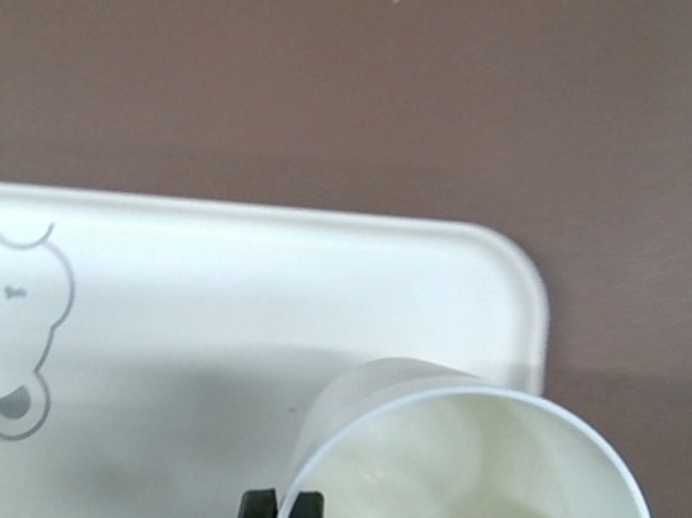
Q1. Let me know the depth of the spot at 93,431.
A1. 28.3 centimeters

Q2. Let me know the depth of the spot at 346,326.
A2. 27.3 centimeters

Q3. Let me know the depth of the spot at 552,235.
A3. 27.1 centimeters

Q4. Let me know the depth of the spot at 439,215.
A4. 27.6 centimeters

Q5. Let me know the depth of the spot at 332,97.
A5. 28.5 centimeters

Q6. Let me know the depth of the spot at 443,332.
A6. 26.8 centimeters

Q7. Depth of the spot at 339,346 from the viewer?
A7. 27.2 centimeters

